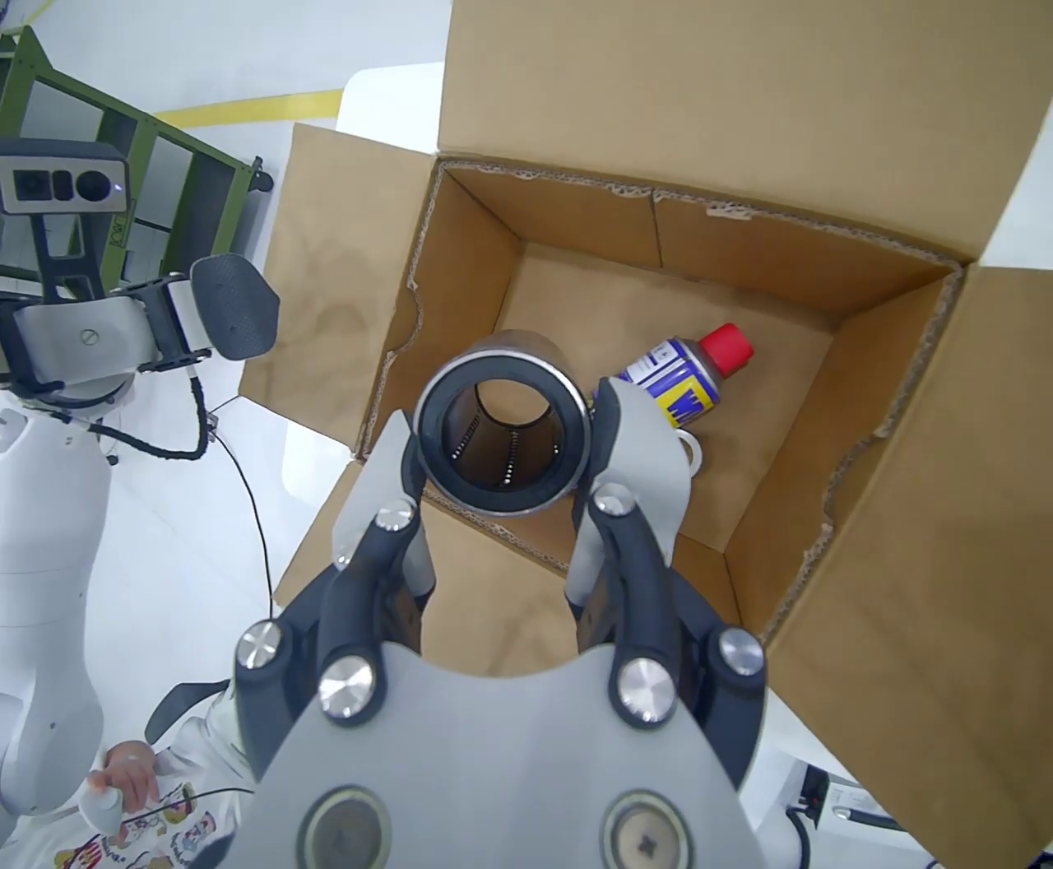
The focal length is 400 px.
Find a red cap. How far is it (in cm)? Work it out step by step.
Location: (729, 348)
Endpoints: (715, 330), (741, 367)
Size in pixels = √((741 - 715)² + (367 - 330)²) = 45 px
Physical size ≈ 3.5 cm
Distance = focal length × physical size / size in pixels = 400 × 3.5 / 45 = 31.1 cm
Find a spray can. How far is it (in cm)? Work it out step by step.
Location: (685, 372)
Endpoints: (668, 339), (716, 404)
Size in pixels = √((716 - 668)² + (404 - 339)²) = 81 px
Physical size ≈ 6.2 cm
Distance = focal length × physical size / size in pixels = 400 × 6.2 / 81 = 30.6 cm
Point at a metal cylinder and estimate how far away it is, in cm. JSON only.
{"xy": [498, 462], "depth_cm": 12.9}
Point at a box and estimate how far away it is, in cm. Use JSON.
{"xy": [809, 173], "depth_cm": 17.4}
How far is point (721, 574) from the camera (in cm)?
30.1
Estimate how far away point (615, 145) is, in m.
0.211
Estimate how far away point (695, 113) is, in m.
0.188
